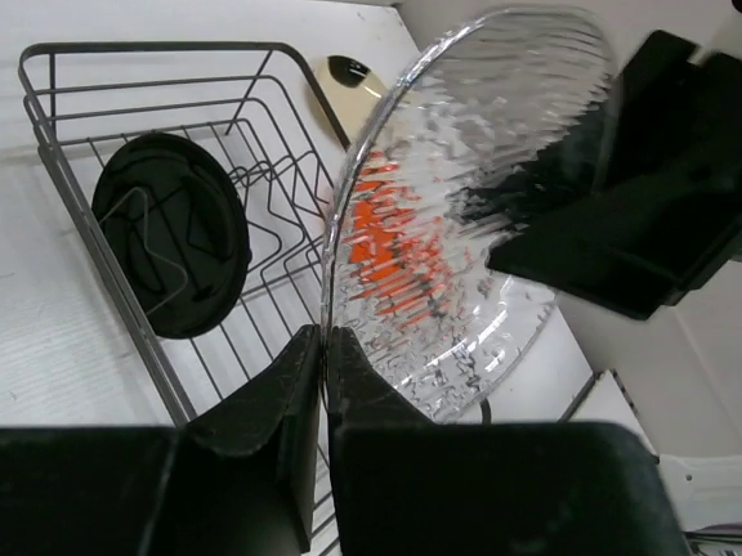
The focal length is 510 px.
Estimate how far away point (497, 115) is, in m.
0.146
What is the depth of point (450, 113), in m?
0.134
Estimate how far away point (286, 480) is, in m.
0.073
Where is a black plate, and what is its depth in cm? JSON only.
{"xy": [192, 215], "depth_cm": 35.5}
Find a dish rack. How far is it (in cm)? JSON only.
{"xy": [241, 99], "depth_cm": 51.3}
